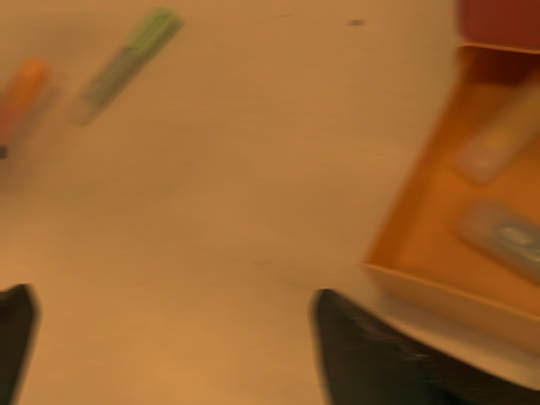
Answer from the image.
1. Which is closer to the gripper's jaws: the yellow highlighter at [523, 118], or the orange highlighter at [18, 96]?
yellow highlighter
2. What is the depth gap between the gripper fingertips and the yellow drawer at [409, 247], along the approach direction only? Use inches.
4.0
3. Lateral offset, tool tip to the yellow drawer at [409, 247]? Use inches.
4.9 to the right
